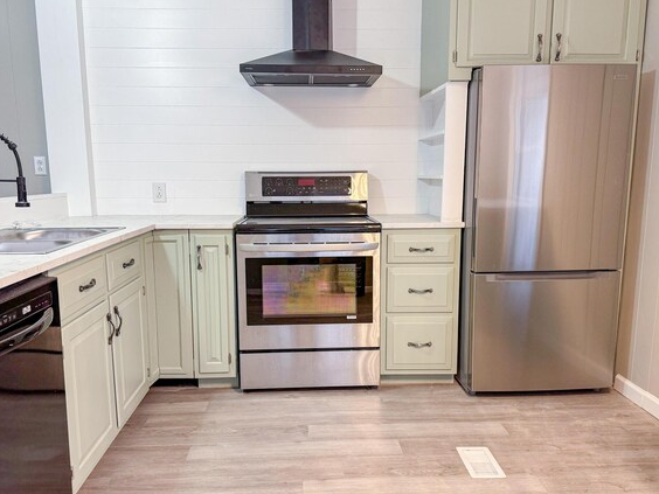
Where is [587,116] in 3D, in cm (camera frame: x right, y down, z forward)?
(122, -62, 252)

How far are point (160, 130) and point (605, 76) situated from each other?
2.41m

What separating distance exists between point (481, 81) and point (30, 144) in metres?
2.57

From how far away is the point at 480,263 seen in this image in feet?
8.63

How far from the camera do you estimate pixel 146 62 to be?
3.11 metres

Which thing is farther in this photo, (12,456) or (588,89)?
(588,89)

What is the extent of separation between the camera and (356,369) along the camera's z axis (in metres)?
2.79

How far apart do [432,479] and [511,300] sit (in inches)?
41.2

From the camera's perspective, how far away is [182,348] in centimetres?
276

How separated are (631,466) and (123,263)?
2.25m

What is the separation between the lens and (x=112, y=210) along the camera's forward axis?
322 cm

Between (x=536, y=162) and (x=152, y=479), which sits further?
(x=536, y=162)

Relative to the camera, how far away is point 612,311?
8.83 ft

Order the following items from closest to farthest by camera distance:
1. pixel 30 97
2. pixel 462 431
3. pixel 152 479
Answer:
pixel 152 479
pixel 462 431
pixel 30 97

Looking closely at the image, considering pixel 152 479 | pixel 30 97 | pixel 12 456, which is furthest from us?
pixel 30 97

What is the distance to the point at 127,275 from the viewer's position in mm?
2334

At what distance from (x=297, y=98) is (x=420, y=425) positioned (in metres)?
1.98

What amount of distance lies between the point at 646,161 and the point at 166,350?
8.58ft

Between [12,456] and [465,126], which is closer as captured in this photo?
[12,456]

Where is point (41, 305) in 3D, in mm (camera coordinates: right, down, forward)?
(-843, 171, 1523)

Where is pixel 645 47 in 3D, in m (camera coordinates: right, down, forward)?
(1.54, -0.98, 2.60)

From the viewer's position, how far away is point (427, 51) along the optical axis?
3.03 m

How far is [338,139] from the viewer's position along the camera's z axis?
127 inches
